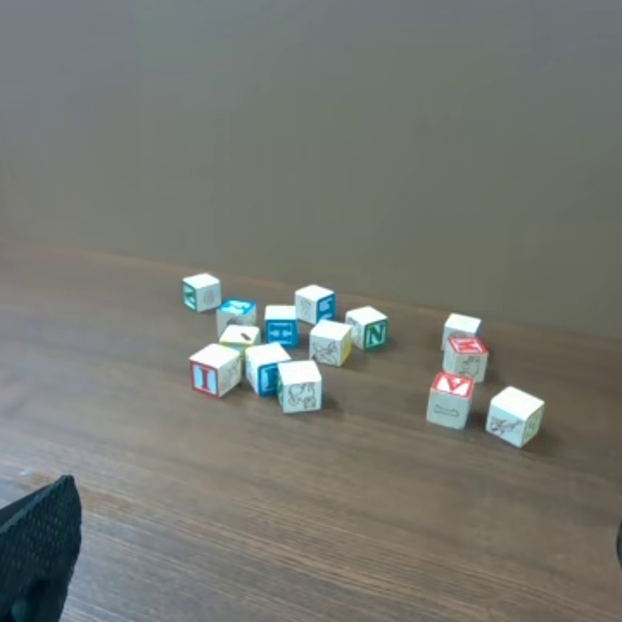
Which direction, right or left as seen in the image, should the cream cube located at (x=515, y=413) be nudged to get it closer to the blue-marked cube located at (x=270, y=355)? left
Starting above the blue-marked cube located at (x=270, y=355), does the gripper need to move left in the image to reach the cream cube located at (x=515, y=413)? no
